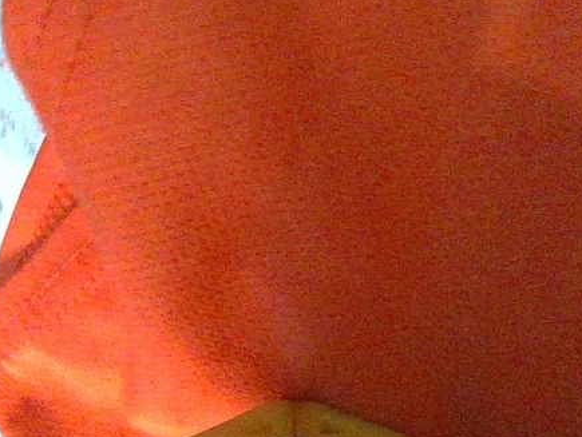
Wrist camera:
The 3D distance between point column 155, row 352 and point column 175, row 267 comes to two centimetres.
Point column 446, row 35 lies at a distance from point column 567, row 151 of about two centimetres.
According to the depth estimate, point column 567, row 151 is seven centimetres from the camera.
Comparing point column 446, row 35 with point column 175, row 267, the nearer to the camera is point column 446, row 35.
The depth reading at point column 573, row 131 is six centimetres.
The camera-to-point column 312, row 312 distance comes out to eight centimetres.
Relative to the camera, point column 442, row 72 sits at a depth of seven centimetres.
